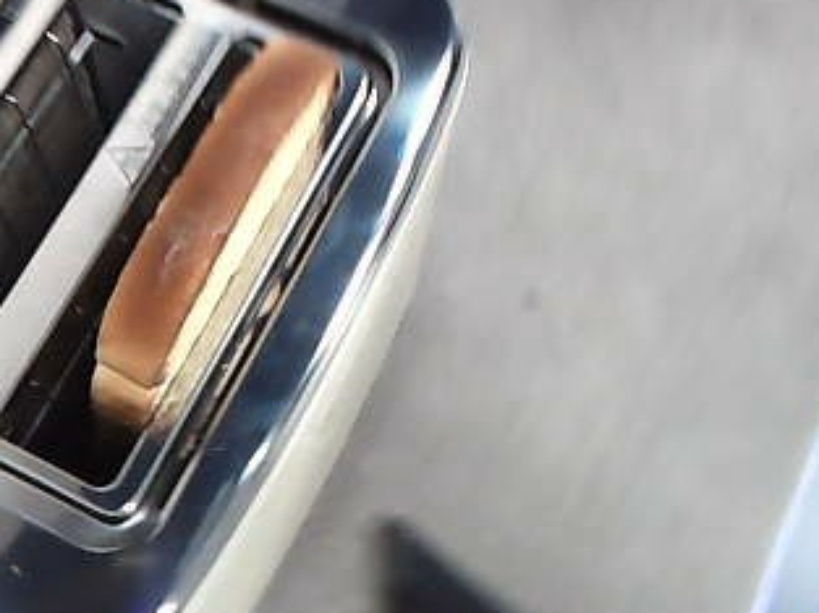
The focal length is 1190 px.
### Is the bread at (228, 205) narrow enough to fit in a gripper that opens to 0.05 meters?
Yes.

### answer left or right: which way must the bread at (228, 205) move to be horizontally centred in the image?
right

